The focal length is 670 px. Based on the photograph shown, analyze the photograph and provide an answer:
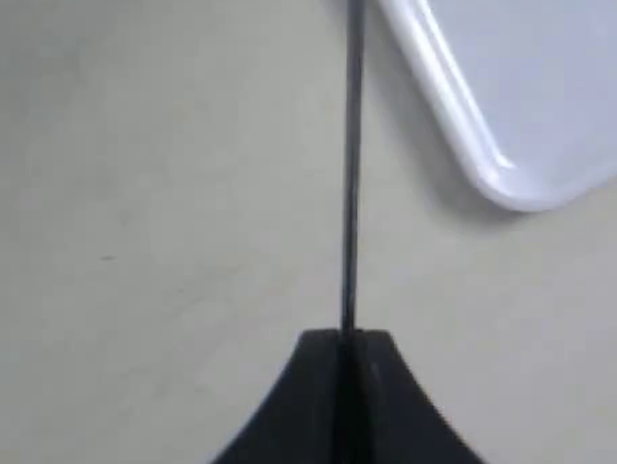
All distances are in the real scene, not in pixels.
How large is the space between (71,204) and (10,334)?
5.5 cm

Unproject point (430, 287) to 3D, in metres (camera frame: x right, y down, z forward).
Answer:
(0.051, 0.023, 0.277)

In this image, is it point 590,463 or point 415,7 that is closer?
point 415,7

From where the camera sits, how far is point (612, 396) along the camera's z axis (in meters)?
0.287

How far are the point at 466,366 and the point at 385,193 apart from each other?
0.266 feet

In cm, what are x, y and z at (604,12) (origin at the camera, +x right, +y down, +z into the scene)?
(12.0, -8.9, 26.5)

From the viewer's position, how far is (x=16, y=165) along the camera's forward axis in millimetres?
263

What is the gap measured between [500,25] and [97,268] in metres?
0.187

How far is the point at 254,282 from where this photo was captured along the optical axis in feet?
0.895

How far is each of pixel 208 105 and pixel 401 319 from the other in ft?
0.384

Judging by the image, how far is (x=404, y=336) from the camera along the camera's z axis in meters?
0.279

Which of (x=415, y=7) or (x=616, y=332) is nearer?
(x=415, y=7)

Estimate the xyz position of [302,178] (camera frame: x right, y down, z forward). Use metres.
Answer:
(-0.002, -0.021, 0.269)

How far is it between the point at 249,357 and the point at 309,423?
19.5cm

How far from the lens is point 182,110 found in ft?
0.863

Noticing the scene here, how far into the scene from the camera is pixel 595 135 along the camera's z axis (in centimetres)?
27.2

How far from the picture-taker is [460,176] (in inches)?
10.70

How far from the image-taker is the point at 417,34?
25.7 cm

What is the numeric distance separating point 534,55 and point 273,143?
0.367 feet

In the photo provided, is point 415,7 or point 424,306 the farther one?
point 424,306

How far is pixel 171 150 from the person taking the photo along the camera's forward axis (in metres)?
0.265
